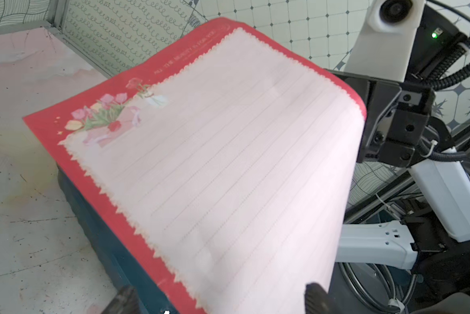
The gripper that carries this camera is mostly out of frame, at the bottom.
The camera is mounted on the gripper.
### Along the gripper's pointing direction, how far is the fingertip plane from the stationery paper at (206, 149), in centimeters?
~7.2 centimeters

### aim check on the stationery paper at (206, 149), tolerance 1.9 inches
yep

